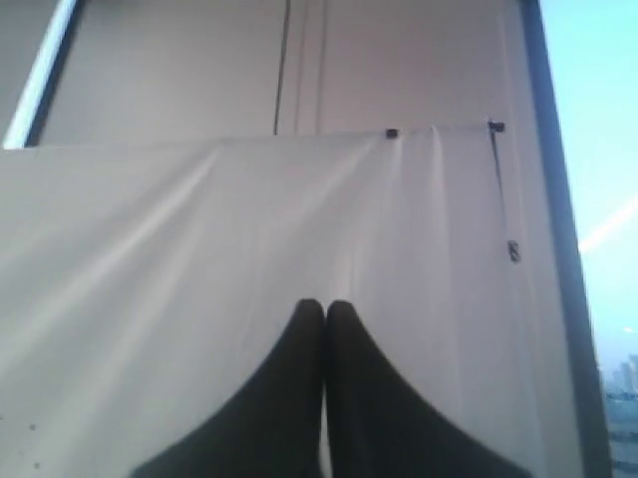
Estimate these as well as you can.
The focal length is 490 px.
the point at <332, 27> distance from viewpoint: 55.2 centimetres.
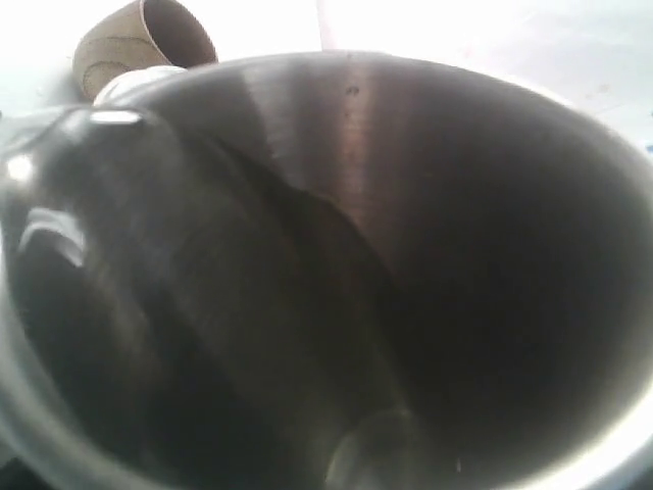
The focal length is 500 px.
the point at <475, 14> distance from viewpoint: 63.5 centimetres.
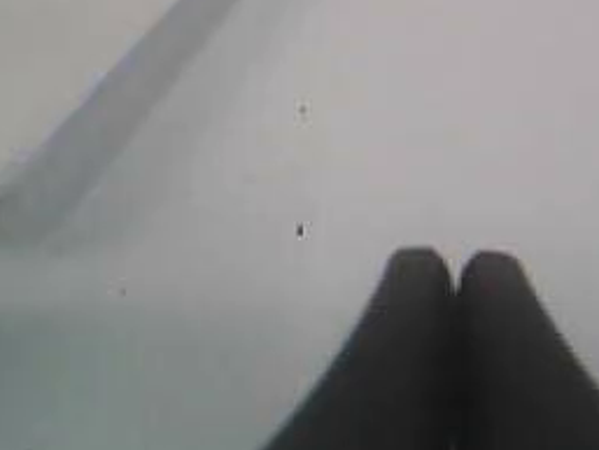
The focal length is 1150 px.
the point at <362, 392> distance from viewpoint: 9.0 centimetres.
